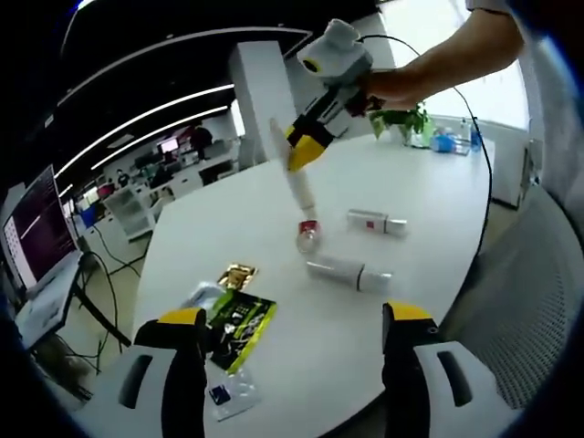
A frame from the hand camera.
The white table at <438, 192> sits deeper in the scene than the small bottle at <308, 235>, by 0.080 metres.
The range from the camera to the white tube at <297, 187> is 0.260 metres.
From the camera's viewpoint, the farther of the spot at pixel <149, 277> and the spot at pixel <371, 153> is the spot at pixel <371, 153>.
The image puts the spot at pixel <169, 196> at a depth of 2.101 metres.
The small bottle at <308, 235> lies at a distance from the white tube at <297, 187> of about 0.096 metres.
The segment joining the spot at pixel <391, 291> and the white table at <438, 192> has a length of 0.354 metres.
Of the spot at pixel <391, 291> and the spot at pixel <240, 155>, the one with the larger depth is the spot at pixel <240, 155>.
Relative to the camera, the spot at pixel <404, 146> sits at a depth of 0.926 metres.
